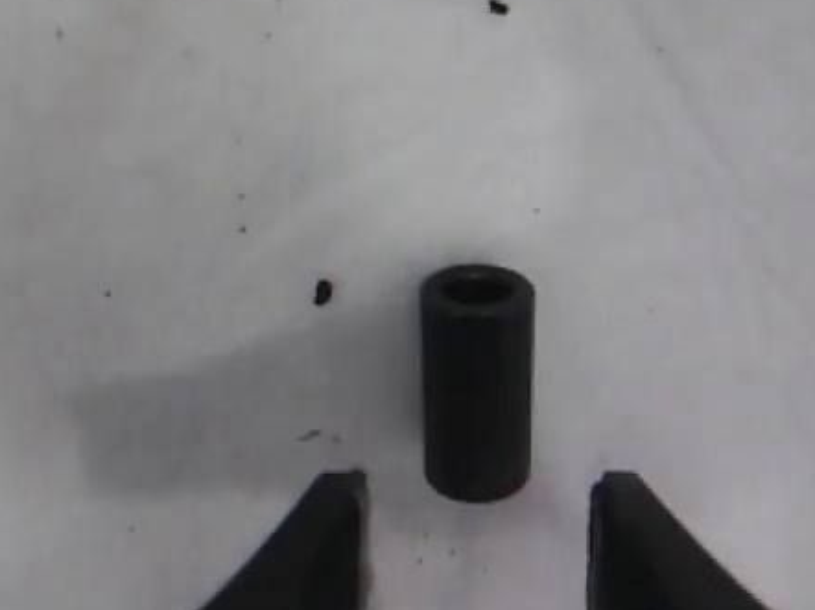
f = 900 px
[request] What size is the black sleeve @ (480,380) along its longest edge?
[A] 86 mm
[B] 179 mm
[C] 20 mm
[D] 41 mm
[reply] D
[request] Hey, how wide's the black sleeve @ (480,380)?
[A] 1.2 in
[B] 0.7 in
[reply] B
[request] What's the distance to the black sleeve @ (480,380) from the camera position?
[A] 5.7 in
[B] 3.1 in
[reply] A
